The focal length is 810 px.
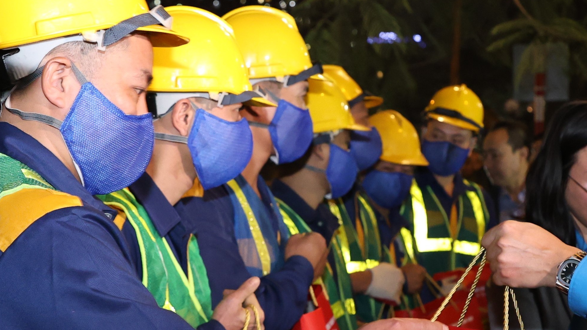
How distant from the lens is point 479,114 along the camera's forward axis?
28.9 ft

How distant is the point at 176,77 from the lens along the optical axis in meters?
3.59

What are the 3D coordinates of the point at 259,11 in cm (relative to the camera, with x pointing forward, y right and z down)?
(531, -21, -98)

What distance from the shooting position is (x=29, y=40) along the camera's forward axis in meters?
2.38

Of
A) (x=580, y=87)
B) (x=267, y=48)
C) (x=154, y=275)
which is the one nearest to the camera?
(x=154, y=275)

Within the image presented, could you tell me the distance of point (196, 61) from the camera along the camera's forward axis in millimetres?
3616

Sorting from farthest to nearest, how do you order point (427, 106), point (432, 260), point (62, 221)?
point (427, 106) → point (432, 260) → point (62, 221)

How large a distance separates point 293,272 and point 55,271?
1975 mm

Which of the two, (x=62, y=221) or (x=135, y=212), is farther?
(x=135, y=212)

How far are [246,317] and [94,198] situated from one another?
0.75 meters

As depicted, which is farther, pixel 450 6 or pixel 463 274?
pixel 450 6

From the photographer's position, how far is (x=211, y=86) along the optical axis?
3608 mm

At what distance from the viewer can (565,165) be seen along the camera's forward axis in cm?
367

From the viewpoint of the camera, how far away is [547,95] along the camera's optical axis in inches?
332

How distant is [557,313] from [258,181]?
6.12 feet

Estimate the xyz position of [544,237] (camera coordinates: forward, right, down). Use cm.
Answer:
(233, 73, 21)

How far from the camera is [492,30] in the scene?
8.32 m

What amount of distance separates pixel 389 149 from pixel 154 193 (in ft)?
15.7

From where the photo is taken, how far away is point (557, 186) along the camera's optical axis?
368 centimetres

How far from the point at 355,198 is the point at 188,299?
431 centimetres

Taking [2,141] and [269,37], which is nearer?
[2,141]

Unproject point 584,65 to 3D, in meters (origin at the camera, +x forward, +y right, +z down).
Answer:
(8.65, 3.14, -1.08)

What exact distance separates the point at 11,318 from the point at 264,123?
2973 millimetres
